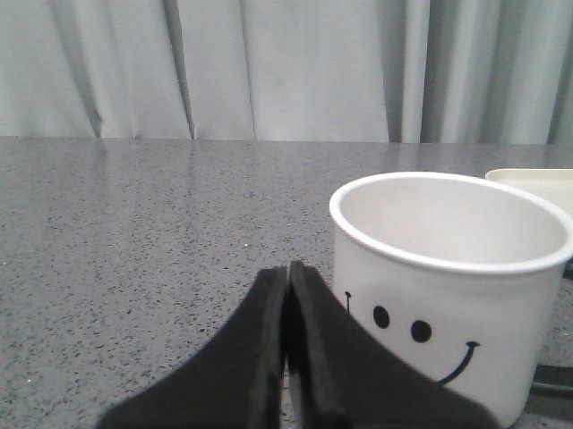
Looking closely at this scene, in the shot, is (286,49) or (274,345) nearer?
(274,345)

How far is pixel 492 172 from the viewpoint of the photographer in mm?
448

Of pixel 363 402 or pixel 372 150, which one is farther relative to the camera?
pixel 372 150

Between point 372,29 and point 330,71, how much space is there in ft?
0.24

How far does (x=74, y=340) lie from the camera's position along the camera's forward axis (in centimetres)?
23.4

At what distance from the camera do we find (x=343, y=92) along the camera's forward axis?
0.59 m

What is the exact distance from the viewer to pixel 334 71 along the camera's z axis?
0.58 metres

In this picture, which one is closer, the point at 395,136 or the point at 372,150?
the point at 372,150

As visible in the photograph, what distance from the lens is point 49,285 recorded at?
0.28 metres

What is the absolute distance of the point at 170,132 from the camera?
0.62 meters

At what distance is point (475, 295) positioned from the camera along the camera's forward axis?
13.9 centimetres

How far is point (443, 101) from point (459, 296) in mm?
525

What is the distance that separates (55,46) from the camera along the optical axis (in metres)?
0.58

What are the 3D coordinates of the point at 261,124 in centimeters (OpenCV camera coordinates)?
(-3.6, -9.9, 62.0)

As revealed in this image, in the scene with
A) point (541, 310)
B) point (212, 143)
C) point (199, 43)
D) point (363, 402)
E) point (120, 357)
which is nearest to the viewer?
point (363, 402)

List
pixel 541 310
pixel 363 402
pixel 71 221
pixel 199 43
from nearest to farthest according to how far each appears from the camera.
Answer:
1. pixel 363 402
2. pixel 541 310
3. pixel 71 221
4. pixel 199 43

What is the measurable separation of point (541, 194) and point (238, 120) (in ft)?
1.24

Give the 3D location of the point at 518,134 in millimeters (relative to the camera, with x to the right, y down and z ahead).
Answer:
(319, -83, 609)

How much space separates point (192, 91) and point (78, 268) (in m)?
0.35

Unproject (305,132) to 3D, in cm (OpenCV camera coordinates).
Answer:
(2.6, -8.7, 61.8)

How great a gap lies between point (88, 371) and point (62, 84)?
0.50m

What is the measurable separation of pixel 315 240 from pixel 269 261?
4.6 centimetres

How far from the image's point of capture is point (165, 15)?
1.840ft
